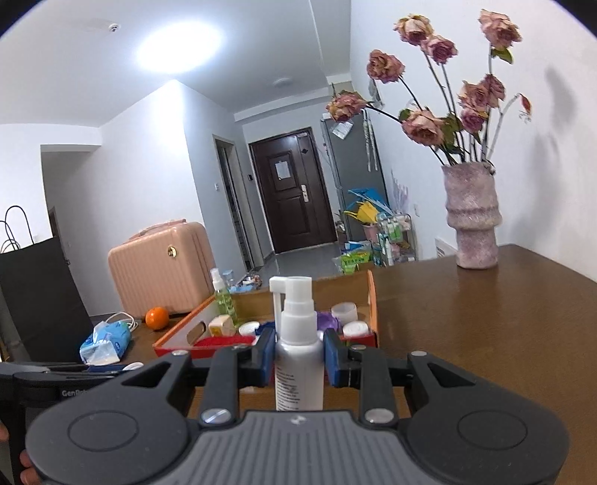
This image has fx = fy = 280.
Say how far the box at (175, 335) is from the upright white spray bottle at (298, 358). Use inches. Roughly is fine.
15 in

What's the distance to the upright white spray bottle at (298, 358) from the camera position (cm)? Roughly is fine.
12 cm

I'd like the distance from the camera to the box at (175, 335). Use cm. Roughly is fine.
42 cm

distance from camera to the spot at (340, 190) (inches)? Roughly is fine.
119 in

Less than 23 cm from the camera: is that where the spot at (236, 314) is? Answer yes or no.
No

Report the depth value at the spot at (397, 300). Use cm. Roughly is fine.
51 cm

